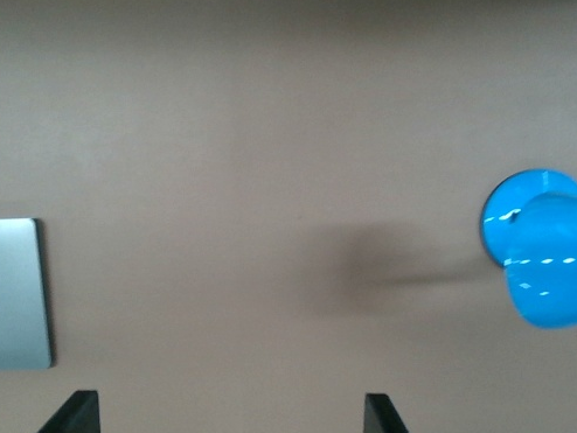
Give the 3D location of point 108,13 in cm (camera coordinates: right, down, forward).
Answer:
(-23.2, -26.1, 57.9)

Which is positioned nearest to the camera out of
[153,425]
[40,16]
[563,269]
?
[563,269]

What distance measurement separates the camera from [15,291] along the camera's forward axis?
23.22 inches

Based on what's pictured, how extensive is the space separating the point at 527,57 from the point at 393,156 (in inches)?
8.28

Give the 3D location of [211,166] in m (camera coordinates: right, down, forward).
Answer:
(-0.102, -0.066, 0.597)

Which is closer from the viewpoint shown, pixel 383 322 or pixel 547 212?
pixel 547 212

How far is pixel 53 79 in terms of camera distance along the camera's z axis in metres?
0.582

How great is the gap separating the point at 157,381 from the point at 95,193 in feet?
0.899

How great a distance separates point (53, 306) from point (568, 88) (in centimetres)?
74.4

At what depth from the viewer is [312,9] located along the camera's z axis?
1.927 feet

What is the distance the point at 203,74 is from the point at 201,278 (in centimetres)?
26.9

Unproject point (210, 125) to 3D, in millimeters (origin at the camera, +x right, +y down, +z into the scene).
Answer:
(-102, -119, 593)

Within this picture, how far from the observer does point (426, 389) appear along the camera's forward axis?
2.060 feet

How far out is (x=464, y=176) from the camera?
609 mm

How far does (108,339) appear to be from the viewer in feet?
1.995

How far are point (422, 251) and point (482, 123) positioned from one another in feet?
0.603

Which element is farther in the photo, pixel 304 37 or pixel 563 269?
pixel 304 37

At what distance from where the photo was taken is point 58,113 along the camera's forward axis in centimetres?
58.5

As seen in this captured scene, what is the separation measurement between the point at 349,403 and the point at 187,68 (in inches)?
19.87

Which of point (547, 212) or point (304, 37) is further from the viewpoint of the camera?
point (304, 37)

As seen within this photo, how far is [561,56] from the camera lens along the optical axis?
602 mm

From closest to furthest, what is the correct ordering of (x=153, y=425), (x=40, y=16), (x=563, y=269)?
1. (x=563, y=269)
2. (x=40, y=16)
3. (x=153, y=425)

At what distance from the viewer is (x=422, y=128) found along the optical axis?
603 mm
